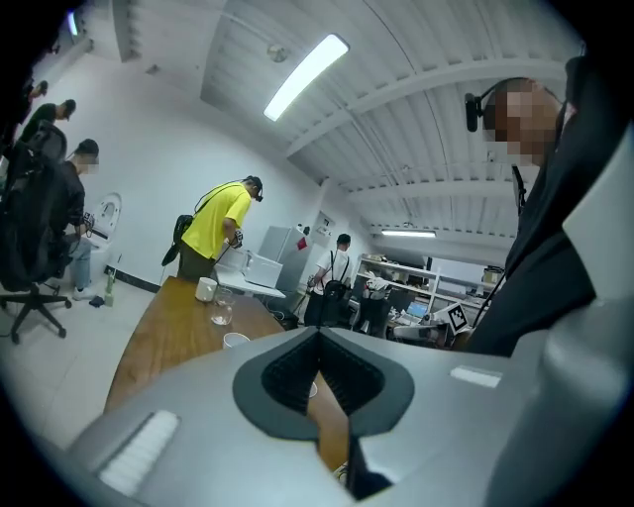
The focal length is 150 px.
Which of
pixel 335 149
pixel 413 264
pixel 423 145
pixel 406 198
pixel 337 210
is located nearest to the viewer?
pixel 423 145

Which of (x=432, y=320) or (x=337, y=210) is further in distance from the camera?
(x=337, y=210)

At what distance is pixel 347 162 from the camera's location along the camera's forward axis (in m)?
2.27

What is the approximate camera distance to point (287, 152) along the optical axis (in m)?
2.22

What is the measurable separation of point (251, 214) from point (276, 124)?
1458mm

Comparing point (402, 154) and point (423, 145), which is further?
point (402, 154)

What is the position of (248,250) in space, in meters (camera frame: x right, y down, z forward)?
(-1.023, -0.020, 2.083)

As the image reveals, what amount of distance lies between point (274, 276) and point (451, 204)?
3.02 m

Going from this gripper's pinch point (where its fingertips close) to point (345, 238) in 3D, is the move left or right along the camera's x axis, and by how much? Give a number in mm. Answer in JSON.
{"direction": "right", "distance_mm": 352}

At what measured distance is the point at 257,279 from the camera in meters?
1.31

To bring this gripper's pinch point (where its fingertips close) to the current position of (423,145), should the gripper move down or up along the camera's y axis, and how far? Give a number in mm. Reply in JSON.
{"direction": "up", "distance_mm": 1348}

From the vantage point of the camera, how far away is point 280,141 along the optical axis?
214.2cm

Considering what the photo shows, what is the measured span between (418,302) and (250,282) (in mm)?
2875

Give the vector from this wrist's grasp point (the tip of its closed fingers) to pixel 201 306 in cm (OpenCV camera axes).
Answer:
(-53.4, 19.7, 44.6)

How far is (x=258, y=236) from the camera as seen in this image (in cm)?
216.9

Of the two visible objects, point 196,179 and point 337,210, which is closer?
point 196,179

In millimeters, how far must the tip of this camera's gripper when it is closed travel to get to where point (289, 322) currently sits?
1696

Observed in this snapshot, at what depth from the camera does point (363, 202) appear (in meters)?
3.26

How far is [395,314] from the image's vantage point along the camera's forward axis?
7.694 feet

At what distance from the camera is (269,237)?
2.12 metres

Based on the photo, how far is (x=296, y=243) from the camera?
6.526 ft

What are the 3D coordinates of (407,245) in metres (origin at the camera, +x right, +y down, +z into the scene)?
(2.443, -0.171, 3.716)

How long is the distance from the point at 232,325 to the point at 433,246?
4.31 metres

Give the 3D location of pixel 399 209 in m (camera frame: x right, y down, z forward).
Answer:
(1.749, -0.898, 2.906)

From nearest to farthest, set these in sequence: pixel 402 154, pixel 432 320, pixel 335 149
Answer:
1. pixel 432 320
2. pixel 402 154
3. pixel 335 149

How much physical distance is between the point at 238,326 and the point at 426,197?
308.6cm

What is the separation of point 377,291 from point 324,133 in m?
2.18
